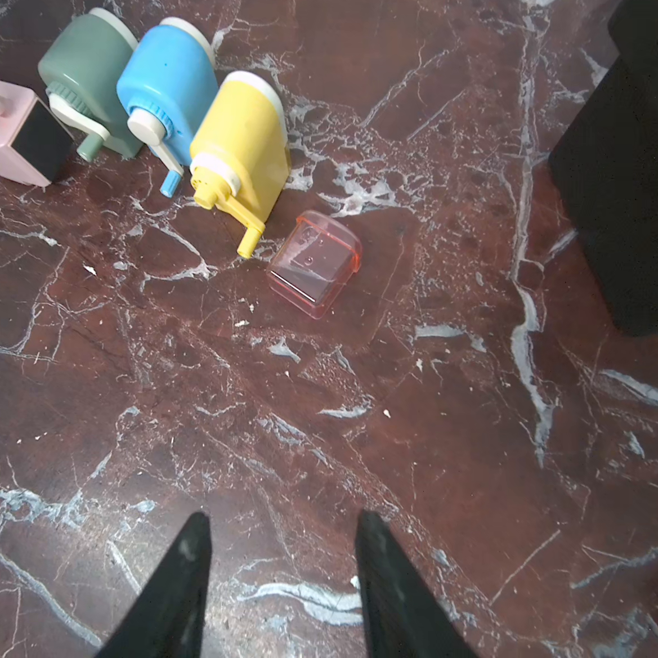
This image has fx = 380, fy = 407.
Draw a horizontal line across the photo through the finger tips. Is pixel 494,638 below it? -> Yes.
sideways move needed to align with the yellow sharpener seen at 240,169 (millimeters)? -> 29 mm left.
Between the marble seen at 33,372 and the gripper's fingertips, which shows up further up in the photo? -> The marble seen at 33,372.
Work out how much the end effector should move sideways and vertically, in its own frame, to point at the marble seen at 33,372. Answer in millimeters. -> 203 mm left / 89 mm down.
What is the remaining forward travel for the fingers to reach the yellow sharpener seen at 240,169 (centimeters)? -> 20.1 cm.
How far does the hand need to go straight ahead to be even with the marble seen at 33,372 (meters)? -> 0.192 m.
